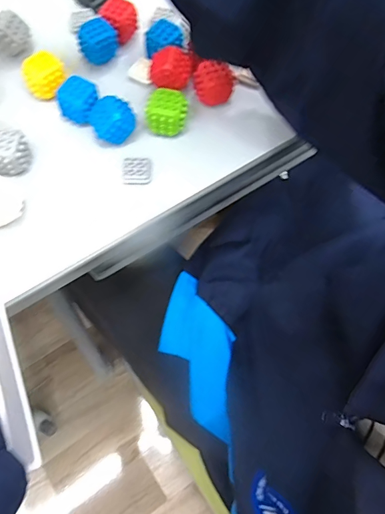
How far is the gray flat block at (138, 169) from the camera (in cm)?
38.1
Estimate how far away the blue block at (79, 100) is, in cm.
39.1
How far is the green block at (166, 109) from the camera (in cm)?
38.9
